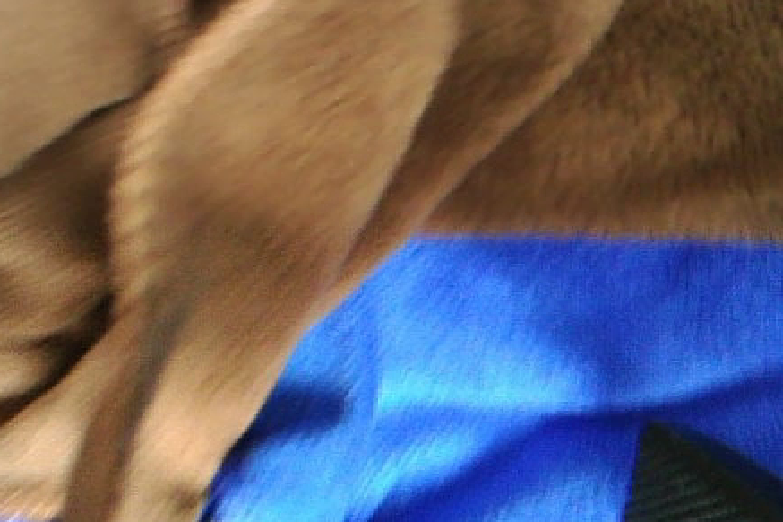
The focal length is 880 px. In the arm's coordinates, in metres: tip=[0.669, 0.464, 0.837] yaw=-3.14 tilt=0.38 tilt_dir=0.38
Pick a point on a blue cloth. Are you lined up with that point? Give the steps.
Blue cloth: pixel (418, 499)
Going straight down, the gripper lands at: (345, 355)
Error right in the image: about 0.014 m
Error up in the image: about -0.031 m
Image right, in the arm's axes = (cos(yaw), sin(yaw)) = (cos(-3.14), sin(-3.14)) = (-1.000, -0.002)
Image up, in the arm's axes = (-sin(yaw), cos(yaw)) = (0.002, -1.000)
Move = error right * image right + error up * image up = 0.014 * (-1.000, -0.002) + (-0.031) * (0.002, -1.000) = (-0.014, 0.031) m
Target = tip + move = (0.669, 0.464) + (-0.014, 0.031) = (0.655, 0.495) m
Distance to move = sqrt((-0.014)^2 + 0.031^2) = 0.034 m
Lined up (within 0.02 m)? 0.034 >= 0.02, so no
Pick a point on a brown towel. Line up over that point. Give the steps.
Brown towel: pixel (251, 29)
Going straight down, the gripper lands at: (345, 355)
Error right in the image: about -0.009 m
Error up in the image: about 0.059 m
Image right, in the arm's axes = (cos(yaw), sin(yaw)) = (cos(-3.14), sin(-3.14)) = (-1.000, -0.002)
Image up, in the arm's axes = (-sin(yaw), cos(yaw)) = (0.002, -1.000)
Move = error right * image right + error up * image up = -0.009 * (-1.000, -0.002) + 0.059 * (0.002, -1.000) = (0.009, -0.059) m
Target = tip + move = (0.669, 0.464) + (0.009, -0.059) = (0.678, 0.405) m
Distance to move = sqrt(0.009^2 + (-0.059)^2) = 0.060 m
Lined up before moving (within 0.02 m)? 0.060 >= 0.02, so no
